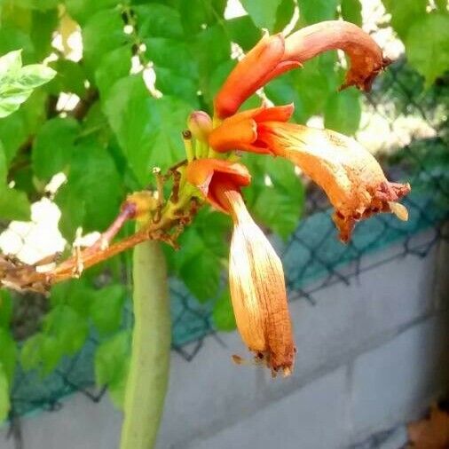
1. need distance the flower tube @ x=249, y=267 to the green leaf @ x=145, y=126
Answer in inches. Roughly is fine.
9
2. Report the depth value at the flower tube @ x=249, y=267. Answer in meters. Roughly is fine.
0.37
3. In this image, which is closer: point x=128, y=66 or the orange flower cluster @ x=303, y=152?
orange flower cluster @ x=303, y=152
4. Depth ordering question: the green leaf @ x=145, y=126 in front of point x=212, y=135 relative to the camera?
no
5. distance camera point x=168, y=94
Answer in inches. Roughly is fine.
23
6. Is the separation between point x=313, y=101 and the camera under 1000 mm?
yes
